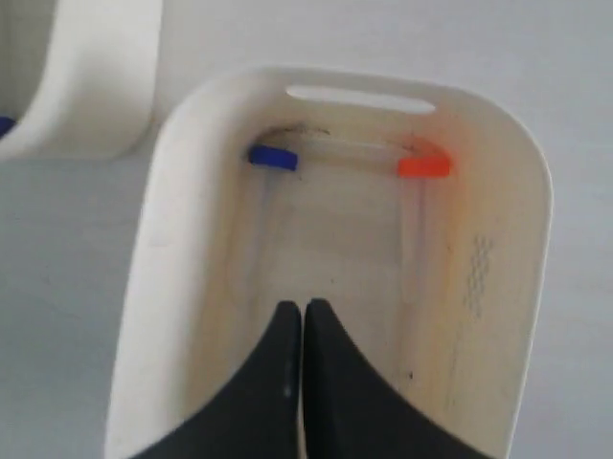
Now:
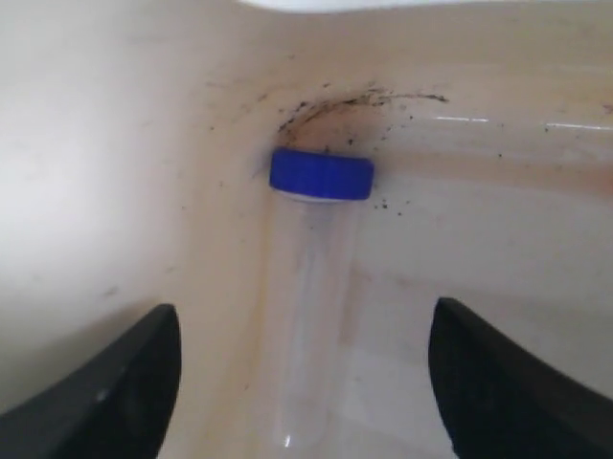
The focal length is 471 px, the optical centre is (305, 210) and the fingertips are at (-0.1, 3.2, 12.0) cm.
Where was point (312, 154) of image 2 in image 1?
[270, 147]
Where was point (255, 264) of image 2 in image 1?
[240, 199]
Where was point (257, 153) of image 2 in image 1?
[244, 147]
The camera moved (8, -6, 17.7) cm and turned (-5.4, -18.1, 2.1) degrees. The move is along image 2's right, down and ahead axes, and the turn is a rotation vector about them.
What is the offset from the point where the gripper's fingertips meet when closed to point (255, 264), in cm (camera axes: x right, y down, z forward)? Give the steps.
Match in image 1: (240, 199)
Lens distortion: small
With the camera's turn undone = (240, 199) rotated by (5.4, 18.1, -2.1) degrees = (389, 153)
Parallax in x = 389 - 255 = 134 px
Pixels from centre = 389 - 305 = 84 px
Depth = (focal length * move right - pixels from centre * move ahead) / parallax = (471 * 8 - 84 * 17.7) / 134 = (3768 - 1486.8) / 134 = 2281.2 / 134 = 17.0 cm
Right of the camera = (x - centre x) * depth / focal length = (255 - 305) * 17.0 / 471 = -1.8 cm
Down from the camera = (y - centre y) * depth / focal length = (264 - 210) * 17.0 / 471 = 1.9 cm
Offset = (right, down, depth) - fingertips = (-1.8, 1.9, 17.0) - (-0.1, 3.2, 12.0) = (-1.7, -1.3, 5.0) cm
If I closed now, would that point be between the fingertips? no
